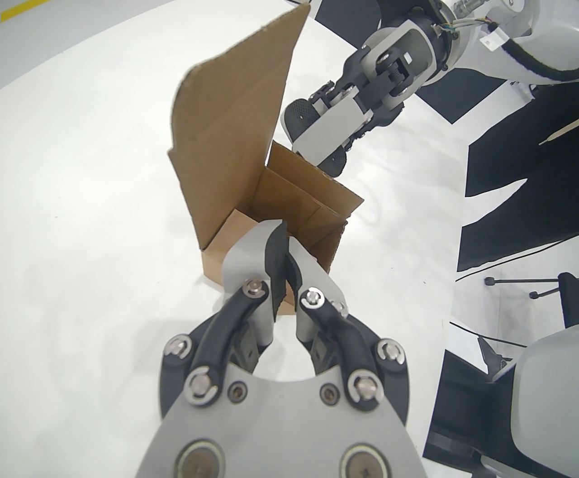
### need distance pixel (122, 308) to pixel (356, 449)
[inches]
7.7

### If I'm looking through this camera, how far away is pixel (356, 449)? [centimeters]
4.9

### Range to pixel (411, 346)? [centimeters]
24.6

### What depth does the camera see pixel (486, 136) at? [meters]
0.612

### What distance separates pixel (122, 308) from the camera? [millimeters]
174

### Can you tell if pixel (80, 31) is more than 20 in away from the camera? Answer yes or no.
no

